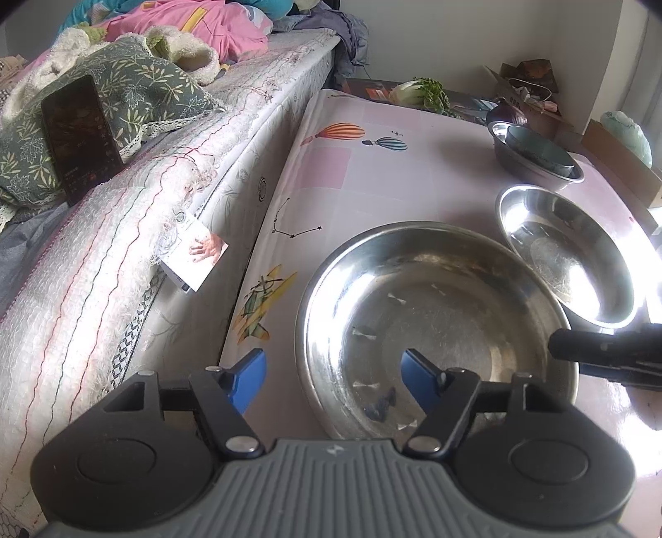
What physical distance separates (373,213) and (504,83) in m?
1.70

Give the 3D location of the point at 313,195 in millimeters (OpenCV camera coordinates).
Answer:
(-21, -87, 308)

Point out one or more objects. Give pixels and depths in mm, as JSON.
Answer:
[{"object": "small steel bowl", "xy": [538, 158], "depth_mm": 315}, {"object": "bed", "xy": [165, 174], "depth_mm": 206}]

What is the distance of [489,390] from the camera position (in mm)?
81

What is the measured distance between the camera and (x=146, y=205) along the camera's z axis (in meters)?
0.19

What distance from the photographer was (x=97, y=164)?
9.63 inches

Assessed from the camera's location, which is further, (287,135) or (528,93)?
(528,93)

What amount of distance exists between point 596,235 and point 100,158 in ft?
1.89

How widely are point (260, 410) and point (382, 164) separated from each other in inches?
11.98

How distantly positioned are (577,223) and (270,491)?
0.40 m

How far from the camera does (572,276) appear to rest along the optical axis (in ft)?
0.83

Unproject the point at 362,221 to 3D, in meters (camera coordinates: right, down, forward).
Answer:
(0.027, -0.055, 0.284)

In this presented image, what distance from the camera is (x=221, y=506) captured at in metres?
0.04

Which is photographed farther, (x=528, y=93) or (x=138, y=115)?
(x=528, y=93)

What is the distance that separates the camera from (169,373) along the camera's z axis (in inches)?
9.62

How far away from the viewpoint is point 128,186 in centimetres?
19.2

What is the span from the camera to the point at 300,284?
23.3 cm

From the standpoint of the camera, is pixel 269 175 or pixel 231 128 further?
pixel 269 175
